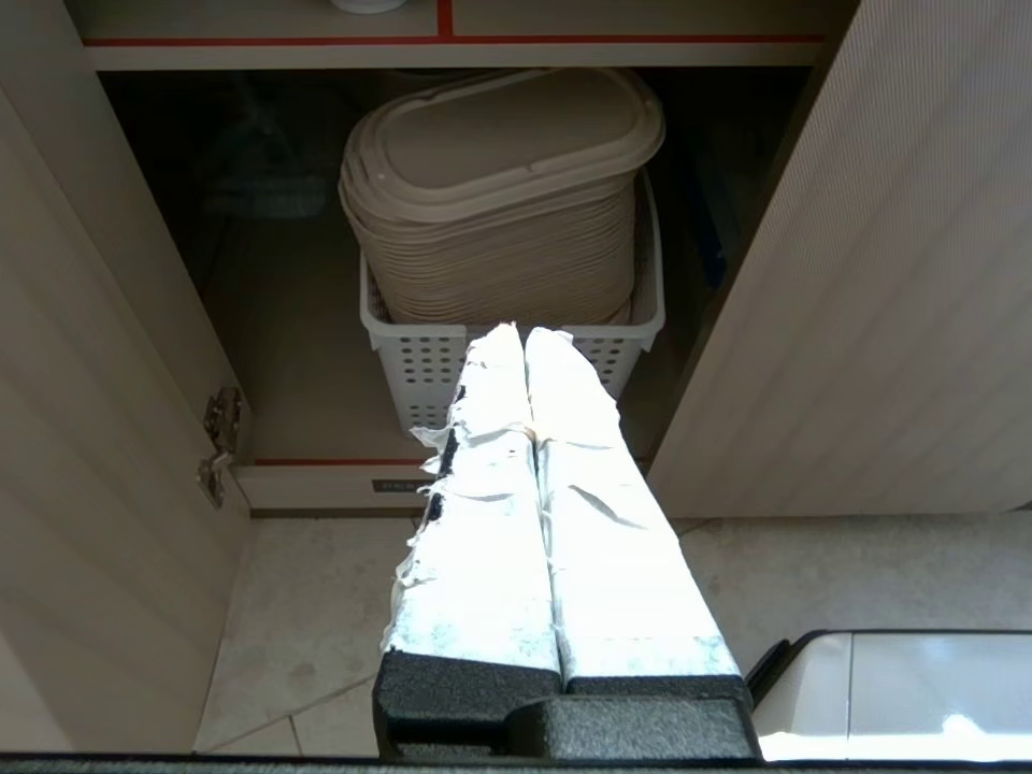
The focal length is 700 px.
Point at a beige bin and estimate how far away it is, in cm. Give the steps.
Position in the image: (493, 159)
Edges: (341, 197), (633, 197)
Span in the image = 633 - 341 = 292 px
Real span ~ 23.0 cm
Distance = focal length * real span / span in the image = 700 * 23.0 / 292 = 55.1 cm
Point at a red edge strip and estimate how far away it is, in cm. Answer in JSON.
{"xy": [389, 39], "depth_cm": 43.2}
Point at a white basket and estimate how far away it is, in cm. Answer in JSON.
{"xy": [423, 350], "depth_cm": 61.4}
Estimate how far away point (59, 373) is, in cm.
40.6
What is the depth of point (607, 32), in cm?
43.7
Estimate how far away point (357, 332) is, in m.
0.842
